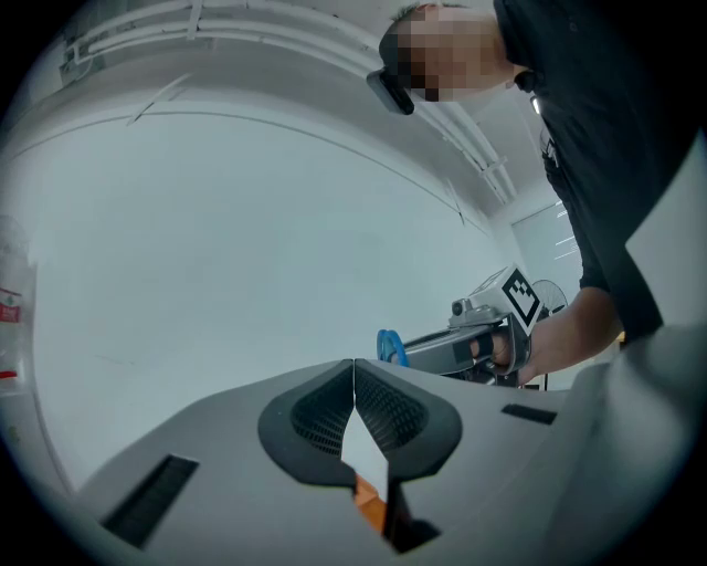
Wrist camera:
Question: the depth at the spot at pixel (250, 188)? Report lengths in mm. Digits only.
Answer: 476

Question: Depth comparison between the spot at pixel (505, 242) and the spot at pixel (304, 300): which is farther?
Answer: spot at pixel (505, 242)

Question: Report the point-to-point distance between the spot at pixel (285, 197) and the spot at pixel (250, 188). Report lengths in mm. Digits only.
Answer: 128

Question: depth of the spot at pixel (421, 143) relative to the spot at pixel (285, 197), how much more
Report lengths in mm. Digits only.
Answer: 727

